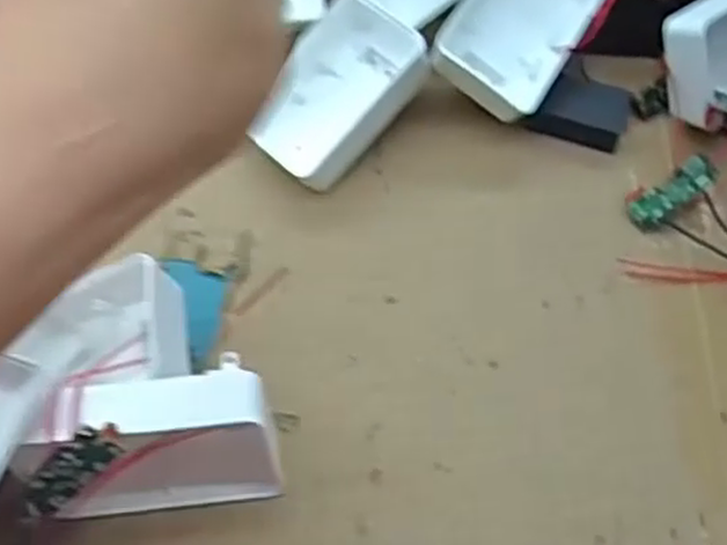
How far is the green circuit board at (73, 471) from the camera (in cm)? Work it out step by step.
Edges: (27, 507), (115, 428)
Actual size ≈ 4.0 cm
Size in pixels = √((115 − 27)² + (507 − 428)²) = 118 px
Focal length ≈ 820 px
Distance from the camera = focal length × actual size / size in pixels = 820 × 4.0 / 118 = 27.8 cm
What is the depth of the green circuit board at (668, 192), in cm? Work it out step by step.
Edges: (631, 222), (713, 165)
Actual size ≈ 4.8 cm
Size in pixels = √((713 − 631)² + (222 − 165)²) = 100 px
Distance from the camera = focal length × actual size / size in pixels = 820 × 4.8 / 100 = 39.4 cm
